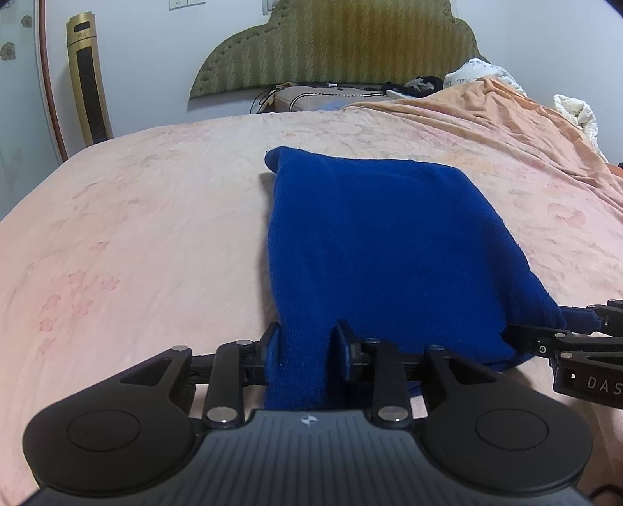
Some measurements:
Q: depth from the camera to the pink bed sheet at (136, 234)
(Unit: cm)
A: I'd say 26.0 centimetres.
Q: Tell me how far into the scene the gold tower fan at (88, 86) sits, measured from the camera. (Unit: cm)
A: I'd estimate 75.1 centimetres.
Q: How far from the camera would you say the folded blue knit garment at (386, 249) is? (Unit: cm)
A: Around 19.9 centimetres.
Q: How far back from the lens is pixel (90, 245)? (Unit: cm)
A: Maybe 24.8 centimetres.
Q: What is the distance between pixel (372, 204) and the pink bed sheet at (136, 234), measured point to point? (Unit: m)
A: It's about 0.229 metres.
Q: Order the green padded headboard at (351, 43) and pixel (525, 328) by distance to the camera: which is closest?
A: Pixel (525, 328) is closest.
